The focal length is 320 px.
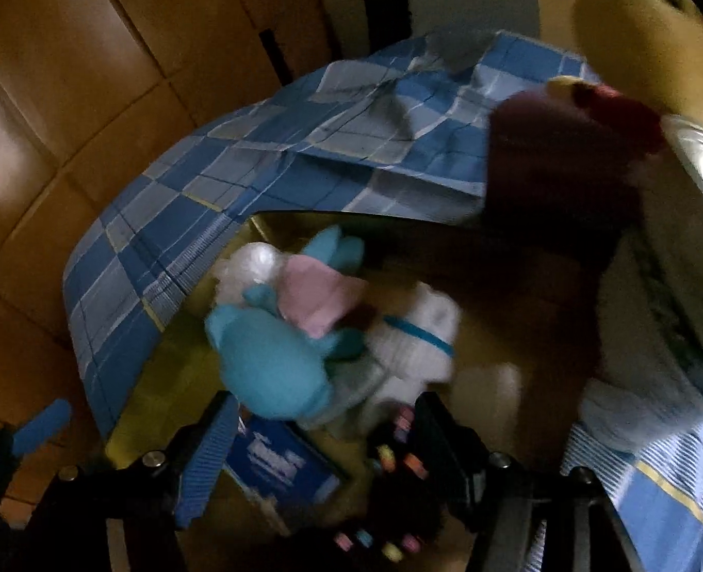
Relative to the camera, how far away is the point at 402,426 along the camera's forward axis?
0.15 m

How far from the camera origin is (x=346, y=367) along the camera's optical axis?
20.1cm

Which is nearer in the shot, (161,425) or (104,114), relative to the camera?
(161,425)

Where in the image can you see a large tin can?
[684,269]

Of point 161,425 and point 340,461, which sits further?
point 161,425

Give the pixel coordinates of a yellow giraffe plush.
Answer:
(653, 37)

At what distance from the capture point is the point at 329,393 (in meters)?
0.19

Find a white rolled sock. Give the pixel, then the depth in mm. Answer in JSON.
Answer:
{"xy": [415, 347], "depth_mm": 164}

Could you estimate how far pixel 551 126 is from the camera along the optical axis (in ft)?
0.47

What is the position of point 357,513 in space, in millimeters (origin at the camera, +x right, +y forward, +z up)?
(6, 153, -134)

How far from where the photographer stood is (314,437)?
19.5cm

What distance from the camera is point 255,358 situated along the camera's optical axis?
16.8 centimetres

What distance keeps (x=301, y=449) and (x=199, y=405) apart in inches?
4.63

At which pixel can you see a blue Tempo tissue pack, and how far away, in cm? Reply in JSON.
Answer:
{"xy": [281, 465], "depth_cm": 16.1}

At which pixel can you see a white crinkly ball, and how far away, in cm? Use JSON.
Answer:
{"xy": [245, 269], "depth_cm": 24.3}

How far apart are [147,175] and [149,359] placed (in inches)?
24.38

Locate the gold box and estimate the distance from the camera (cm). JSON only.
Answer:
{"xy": [152, 388], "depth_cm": 21.2}

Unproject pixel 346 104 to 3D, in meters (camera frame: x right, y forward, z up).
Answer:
(-0.002, 0.489, 0.317)

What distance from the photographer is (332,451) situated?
18.7 centimetres

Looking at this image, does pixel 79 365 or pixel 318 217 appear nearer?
pixel 318 217

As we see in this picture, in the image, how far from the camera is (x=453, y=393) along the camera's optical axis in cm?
16.9

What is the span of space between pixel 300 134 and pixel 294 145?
43mm

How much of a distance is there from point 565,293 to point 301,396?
17.9 centimetres
